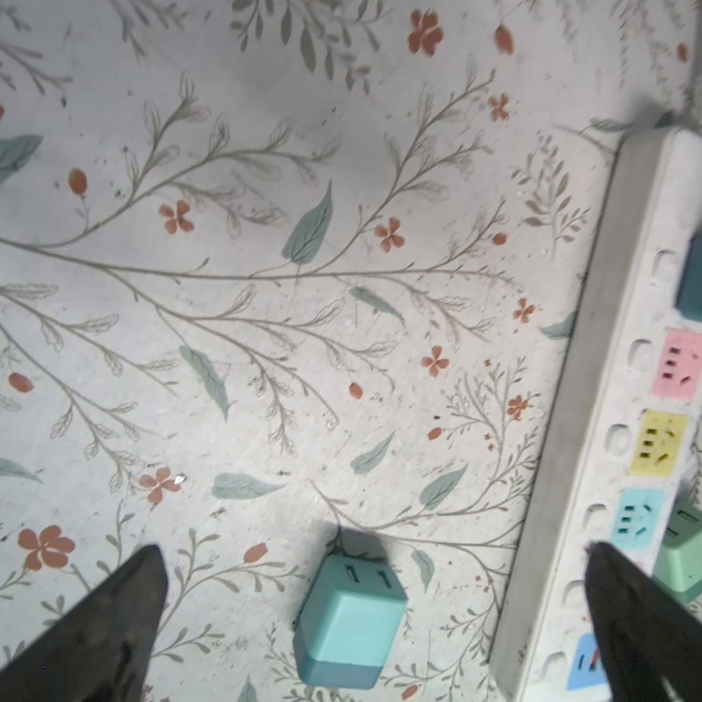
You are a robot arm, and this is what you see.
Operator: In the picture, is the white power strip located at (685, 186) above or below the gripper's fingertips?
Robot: above
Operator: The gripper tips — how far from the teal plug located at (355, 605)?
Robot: 12 centimetres
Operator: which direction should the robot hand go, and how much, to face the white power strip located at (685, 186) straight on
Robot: 15 centimetres to the right, 5 centimetres up
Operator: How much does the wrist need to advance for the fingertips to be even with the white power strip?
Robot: 15 centimetres
